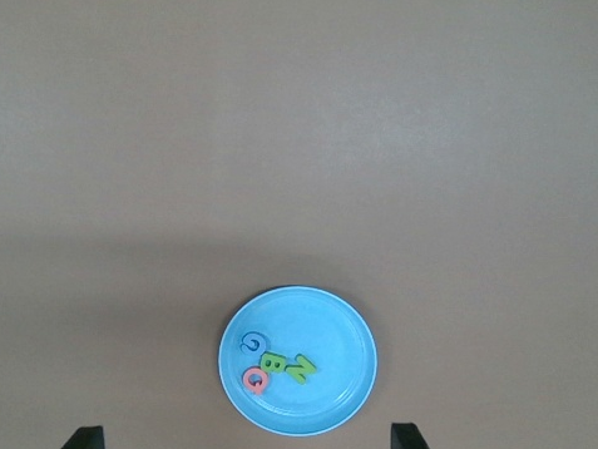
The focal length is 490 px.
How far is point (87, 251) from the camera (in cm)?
61.7
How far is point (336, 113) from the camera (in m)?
0.577
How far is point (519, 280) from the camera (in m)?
0.601
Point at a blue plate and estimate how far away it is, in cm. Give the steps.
Location: (297, 354)
Endpoints: (220, 361), (376, 361)
Apparent size = 376 - 220 = 156 px
Physical size: about 19.6 cm
Depth = focal length * physical size / apparent size = 490 * 19.6 / 156 = 61.6 cm
